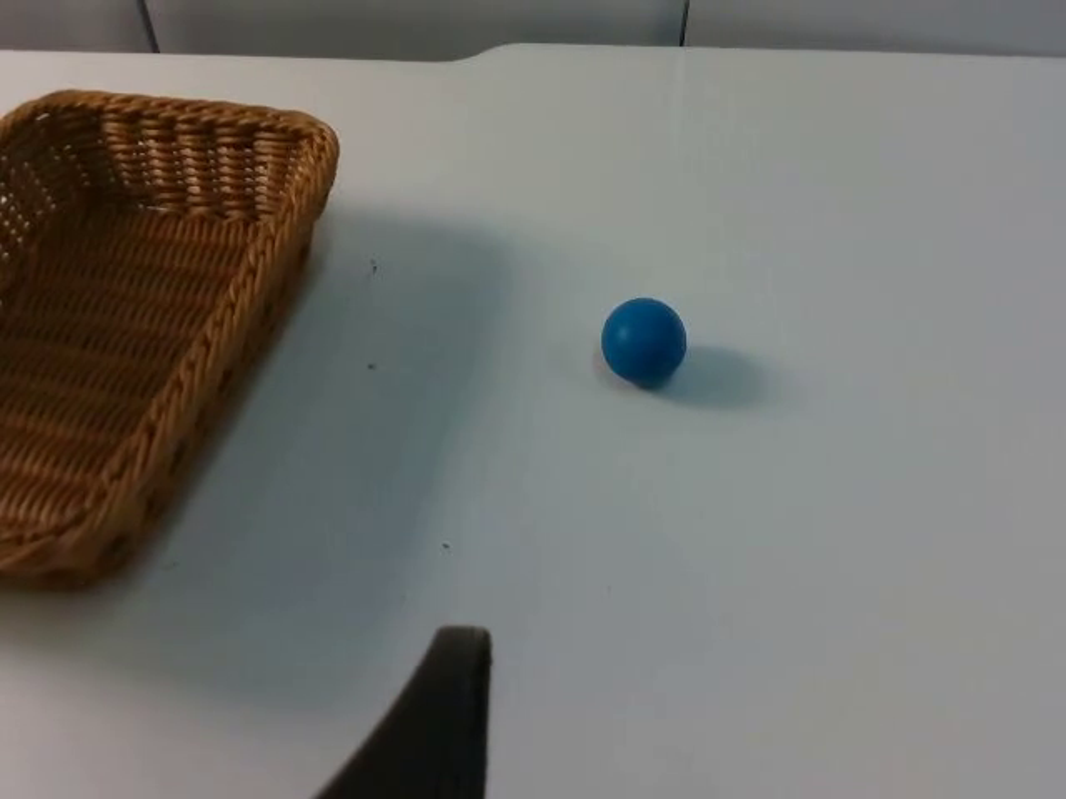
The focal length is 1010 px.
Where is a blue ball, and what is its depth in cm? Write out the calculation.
Location: (645, 342)
Edge pixels: (619, 377), (667, 305)
Size in the image = sqrt((667 - 619)**2 + (377 - 305)**2) = 87 px
True size ~ 4.2 cm
Distance from the camera = focal length * true size / size in the image = 1010 * 4.2 / 87 = 48.8 cm
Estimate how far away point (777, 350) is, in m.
0.526
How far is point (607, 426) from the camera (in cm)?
49.3
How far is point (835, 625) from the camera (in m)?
0.426
